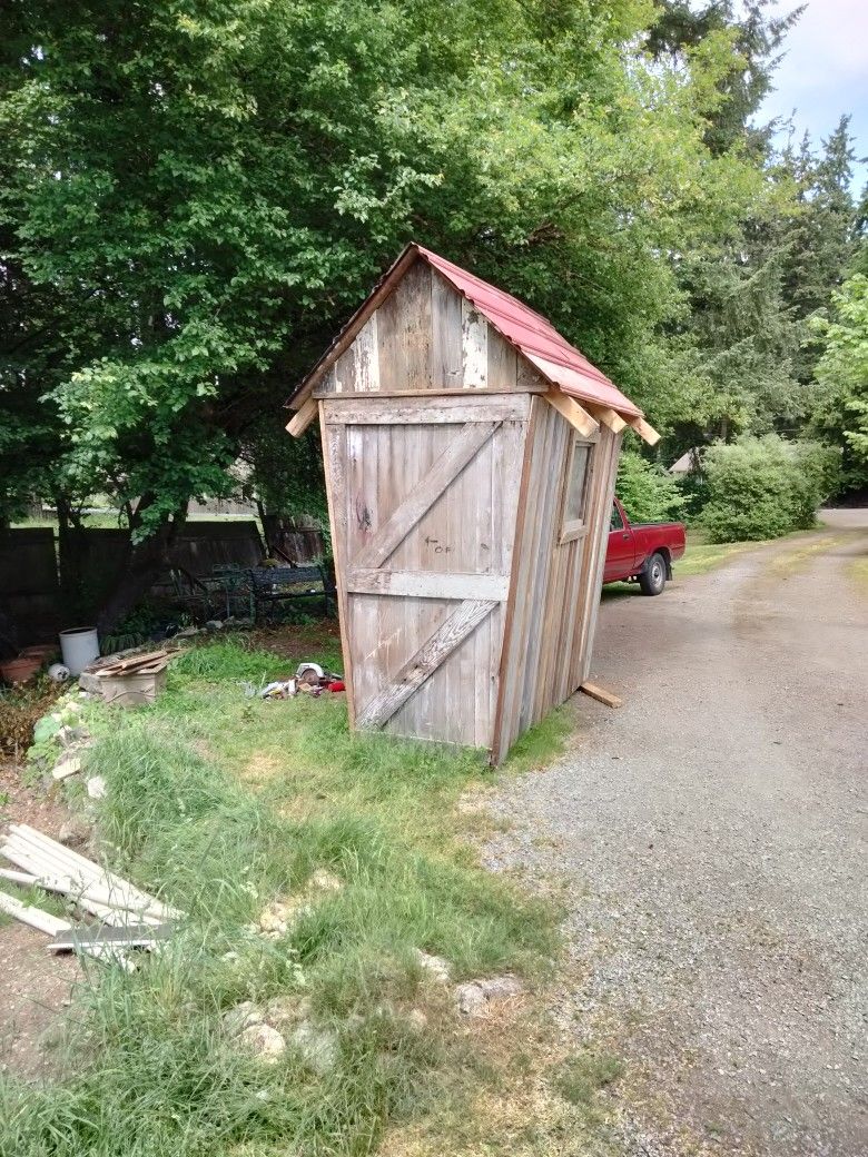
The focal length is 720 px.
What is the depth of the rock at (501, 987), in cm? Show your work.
Opposite edges: (481, 990), (522, 983)
Real size ≈ 16.9 cm
Apparent size = √((522 - 481)² + (990 - 983)²) = 42 px
Depth = focal length · real size / apparent size = 720 · 16.9 / 42 = 289.7 cm
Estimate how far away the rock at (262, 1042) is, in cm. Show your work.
Opposite edges: (245, 1028), (282, 1055)
Real size ≈ 16.1 cm
Apparent size = √((282 - 245)² + (1055 - 1028)²) = 46 px
Depth = focal length · real size / apparent size = 720 · 16.1 / 46 = 252.0 cm
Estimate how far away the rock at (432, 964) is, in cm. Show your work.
Opposite edges: (414, 956), (450, 969)
Real size ≈ 15.5 cm
Apparent size = √((450 - 414)² + (969 - 956)²) = 38 px
Depth = focal length · real size / apparent size = 720 · 15.5 / 38 = 293.7 cm
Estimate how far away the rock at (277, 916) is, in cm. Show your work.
Opposite edges: (259, 918), (293, 918)
Real size ≈ 15.2 cm
Apparent size = 293 - 259 = 34 px
Depth = focal length · real size / apparent size = 720 · 15.2 / 34 = 321.9 cm
